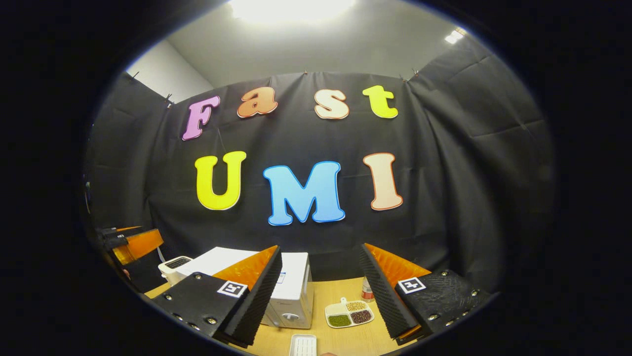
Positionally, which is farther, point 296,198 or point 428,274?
point 296,198

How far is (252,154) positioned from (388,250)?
2.887ft

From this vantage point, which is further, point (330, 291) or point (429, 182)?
point (429, 182)

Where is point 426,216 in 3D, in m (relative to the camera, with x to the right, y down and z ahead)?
(0.582, 0.207, 0.674)

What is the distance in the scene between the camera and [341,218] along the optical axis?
27.88 inches

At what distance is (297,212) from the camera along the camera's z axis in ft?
2.327

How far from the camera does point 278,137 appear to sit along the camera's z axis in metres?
0.729

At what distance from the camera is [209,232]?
643mm

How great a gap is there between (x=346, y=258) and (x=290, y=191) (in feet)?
1.539

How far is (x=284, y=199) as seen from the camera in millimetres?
713

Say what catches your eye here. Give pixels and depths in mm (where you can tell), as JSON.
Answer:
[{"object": "microwave", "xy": [293, 291], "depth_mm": 299}, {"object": "white ribbed tray", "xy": [303, 344]}, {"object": "white toaster", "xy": [175, 264]}, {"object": "small jar", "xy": [366, 290], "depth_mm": 422}]

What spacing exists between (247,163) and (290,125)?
30.4cm

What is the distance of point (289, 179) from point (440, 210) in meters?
0.832

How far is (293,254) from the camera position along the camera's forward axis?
536 millimetres

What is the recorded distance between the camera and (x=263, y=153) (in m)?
0.719

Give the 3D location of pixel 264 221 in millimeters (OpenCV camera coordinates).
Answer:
(-249, 210, 693)

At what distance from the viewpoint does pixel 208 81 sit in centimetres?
140.6

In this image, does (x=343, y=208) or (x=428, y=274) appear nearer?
(x=428, y=274)
